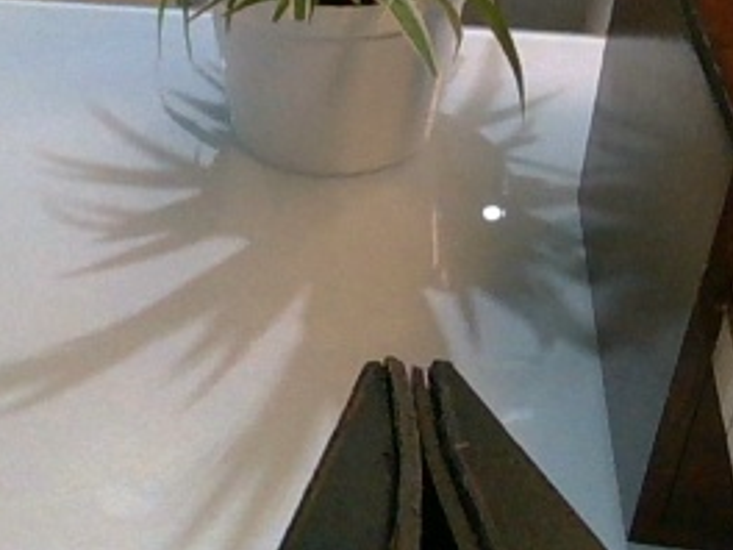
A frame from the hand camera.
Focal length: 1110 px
What is the true 3D distance from pixel (x=534, y=540) to pixel (x=337, y=373)?
Answer: 502mm
What is the true 3D distance from pixel (x=315, y=73) to pixel (x=93, y=306)?
Answer: 185mm
What is the true 3D distance from pixel (x=498, y=137) to pixel (x=87, y=470)?
Answer: 374mm
Measured from the camera, is pixel (x=534, y=540) farther than pixel (x=498, y=137)? Reply YES or NO.
Answer: NO
farther from camera: pixel (x=93, y=306) or pixel (x=87, y=470)?
Answer: pixel (x=93, y=306)
Please report the distance between the lens and pixel (x=337, y=373).
Answer: 577mm
